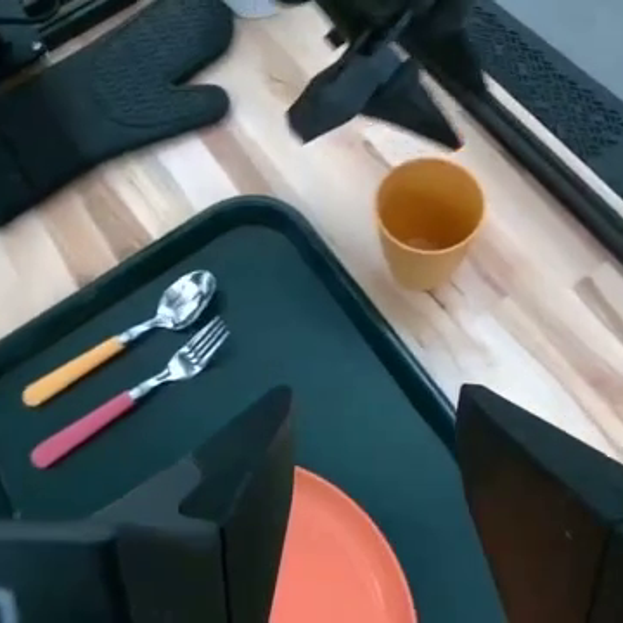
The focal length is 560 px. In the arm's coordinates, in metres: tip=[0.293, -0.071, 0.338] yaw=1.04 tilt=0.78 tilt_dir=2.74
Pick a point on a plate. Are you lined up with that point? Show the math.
Plate: pixel (341, 578)
Going straight down, the gripper lands at: (393, 526)
Gap right in the image ≈ -0.040 m
Gap up in the image ≈ -0.038 m
Image right, in the arm's axes = (cos(yaw), sin(yaw)) = (cos(1.04), sin(1.04)) = (0.506, 0.862)
Image up, in the arm's axes = (-sin(yaw), cos(yaw)) = (-0.862, 0.506)
Move = gap right × image right + gap up × image up = -0.040 × (0.506, 0.862) + (-0.038) × (-0.862, 0.506) = (0.013, -0.054) m
Target = tip + move = (0.293, -0.071) + (0.013, -0.054) = (0.306, -0.125) m
Distance to move = √(0.013² + (-0.054)²) = 0.056 m
Lined up (within 0.02 m)? 0.056 ≥ 0.02, so no
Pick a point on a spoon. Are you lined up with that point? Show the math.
Spoon: pixel (184, 300)
Going straight down, the gripper lands at: (393, 526)
Gap right in the image ≈ -0.177 m
Gap up in the image ≈ 0.189 m
Image right, in the arm's axes = (cos(yaw), sin(yaw)) = (cos(1.04), sin(1.04)) = (0.506, 0.862)
Image up, in the arm's axes = (-sin(yaw), cos(yaw)) = (-0.862, 0.506)
Move = gap right × image right + gap up × image up = -0.177 × (0.506, 0.862) + 0.189 × (-0.862, 0.506) = (-0.252, -0.057) m
Target = tip + move = (0.293, -0.071) + (-0.252, -0.057) = (0.041, -0.128) m
Distance to move = √((-0.252)² + (-0.057)²) = 0.258 m
Lined up (within 0.02 m)? 0.258 ≥ 0.02, so no
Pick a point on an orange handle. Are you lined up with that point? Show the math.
Orange handle: pixel (77, 369)
Going straight down, the gripper lands at: (393, 526)
Gap right in the image ≈ -0.272 m
Gap up in the image ≈ 0.129 m
Image right, in the arm's axes = (cos(yaw), sin(yaw)) = (cos(1.04), sin(1.04)) = (0.506, 0.862)
Image up, in the arm's axes = (-sin(yaw), cos(yaw)) = (-0.862, 0.506)
Move = gap right × image right + gap up × image up = -0.272 × (0.506, 0.862) + 0.129 × (-0.862, 0.506) = (-0.249, -0.169) m
Target = tip + move = (0.293, -0.071) + (-0.249, -0.169) = (0.044, -0.240) m
Distance to move = √((-0.249)² + (-0.169)²) = 0.301 m
Lined up (within 0.02 m)? 0.301 ≥ 0.02, so no
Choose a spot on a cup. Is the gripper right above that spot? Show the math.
Cup: pixel (430, 191)
Going straight down, the gripper lands at: (393, 526)
Gap right in the image ≈ 0.042 m
Gap up in the image ≈ 0.251 m
Image right, in the arm's axes = (cos(yaw), sin(yaw)) = (cos(1.04), sin(1.04)) = (0.506, 0.862)
Image up, in the arm's axes = (-sin(yaw), cos(yaw)) = (-0.862, 0.506)
Move = gap right × image right + gap up × image up = 0.042 × (0.506, 0.862) + 0.251 × (-0.862, 0.506) = (-0.195, 0.163) m
Target = tip + move = (0.293, -0.071) + (-0.195, 0.163) = (0.098, 0.092) m
Distance to move = √((-0.195)² + 0.163²) = 0.254 m
Lined up (within 0.02 m)? 0.254 ≥ 0.02, so no
